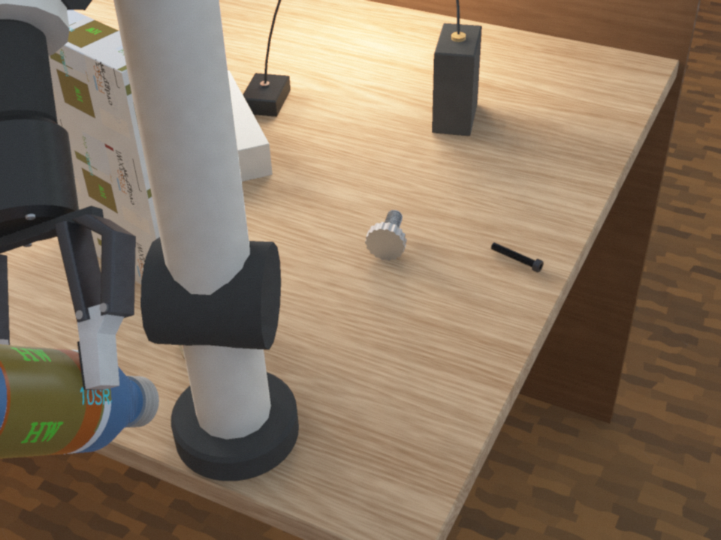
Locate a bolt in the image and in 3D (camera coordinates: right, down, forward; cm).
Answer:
(518, 257), at (18.6, -1.5, 115.1)

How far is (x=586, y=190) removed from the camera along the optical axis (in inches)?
49.84

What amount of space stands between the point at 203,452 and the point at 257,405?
0.220 feet

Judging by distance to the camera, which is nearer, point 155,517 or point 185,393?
point 185,393

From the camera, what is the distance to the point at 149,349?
1065 mm

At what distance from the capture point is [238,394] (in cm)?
88.6

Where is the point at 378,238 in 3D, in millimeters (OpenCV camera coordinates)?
(21, -37, 1151)

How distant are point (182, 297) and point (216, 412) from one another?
0.14 meters

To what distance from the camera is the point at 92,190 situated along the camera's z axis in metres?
1.10

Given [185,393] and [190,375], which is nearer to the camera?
[190,375]

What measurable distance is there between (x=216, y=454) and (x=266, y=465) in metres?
0.05

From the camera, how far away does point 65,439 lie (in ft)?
1.60

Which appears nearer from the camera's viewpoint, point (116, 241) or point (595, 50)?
point (116, 241)

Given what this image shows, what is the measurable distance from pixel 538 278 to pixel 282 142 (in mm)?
439

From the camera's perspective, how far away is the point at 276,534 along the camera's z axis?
1.88 metres

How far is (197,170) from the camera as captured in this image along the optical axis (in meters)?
0.73

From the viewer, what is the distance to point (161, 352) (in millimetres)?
1061

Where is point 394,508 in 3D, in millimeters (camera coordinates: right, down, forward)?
(31, 219, 899)
